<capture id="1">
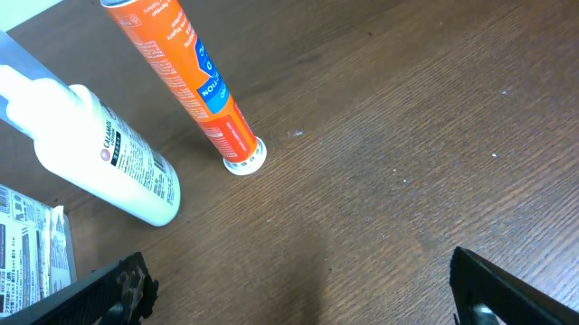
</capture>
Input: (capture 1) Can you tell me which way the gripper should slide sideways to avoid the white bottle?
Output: Right.
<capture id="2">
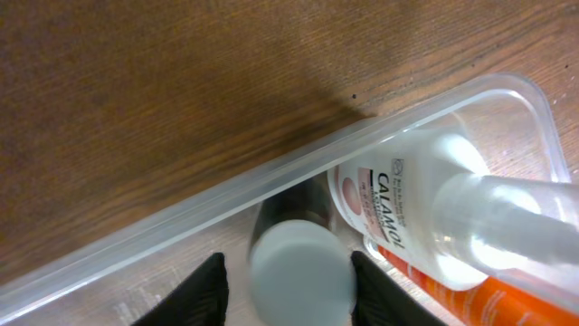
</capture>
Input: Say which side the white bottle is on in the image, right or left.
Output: Right.
